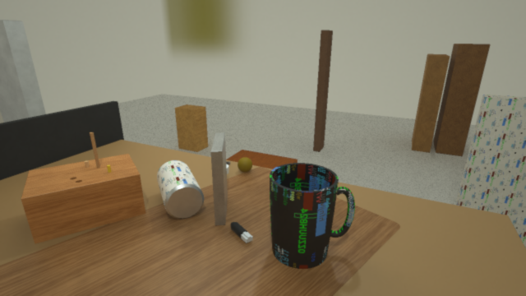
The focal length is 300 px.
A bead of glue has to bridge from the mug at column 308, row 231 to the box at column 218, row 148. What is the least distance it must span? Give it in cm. 9
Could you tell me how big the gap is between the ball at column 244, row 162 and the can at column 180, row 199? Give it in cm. 12
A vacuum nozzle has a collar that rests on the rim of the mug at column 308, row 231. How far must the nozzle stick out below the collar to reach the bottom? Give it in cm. 11
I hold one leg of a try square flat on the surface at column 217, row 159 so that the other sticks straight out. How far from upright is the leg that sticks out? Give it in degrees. 90
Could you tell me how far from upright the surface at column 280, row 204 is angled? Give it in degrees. 2
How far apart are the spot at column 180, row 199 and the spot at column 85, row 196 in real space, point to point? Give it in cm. 15
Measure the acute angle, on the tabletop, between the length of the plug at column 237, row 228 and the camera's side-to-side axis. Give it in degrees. 54
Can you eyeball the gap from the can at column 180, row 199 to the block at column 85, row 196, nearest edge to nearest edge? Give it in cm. 3
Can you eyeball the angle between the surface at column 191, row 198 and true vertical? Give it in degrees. 0
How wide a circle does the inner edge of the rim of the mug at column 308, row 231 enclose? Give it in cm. 8
